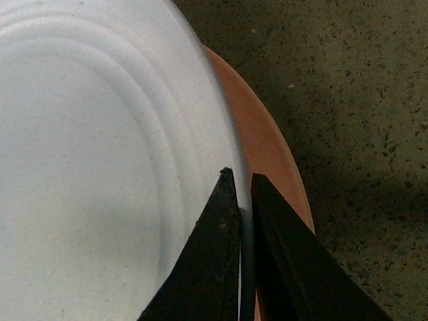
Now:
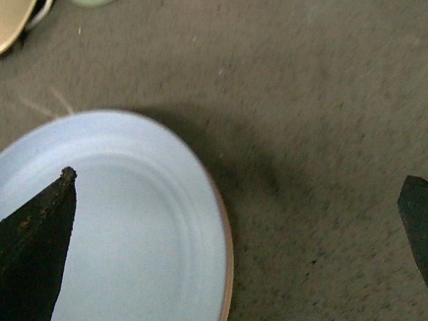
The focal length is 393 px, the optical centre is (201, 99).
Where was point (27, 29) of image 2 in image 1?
out of view
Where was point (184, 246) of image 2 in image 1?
hidden
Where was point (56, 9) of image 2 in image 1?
out of view
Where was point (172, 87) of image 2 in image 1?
out of view
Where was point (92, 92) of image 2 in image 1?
out of view
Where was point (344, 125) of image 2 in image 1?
out of view
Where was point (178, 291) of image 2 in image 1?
hidden
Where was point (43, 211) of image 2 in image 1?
on the gripper
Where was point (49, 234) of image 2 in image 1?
on the gripper
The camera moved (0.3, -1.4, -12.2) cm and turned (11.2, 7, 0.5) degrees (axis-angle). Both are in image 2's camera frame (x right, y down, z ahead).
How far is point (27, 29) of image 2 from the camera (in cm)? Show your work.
Match in image 1: out of view, so can't triangulate
Depth ≈ 45.8 cm
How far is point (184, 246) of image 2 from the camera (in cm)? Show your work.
Match in image 1: hidden, so can't triangulate
Depth ≈ 26.2 cm
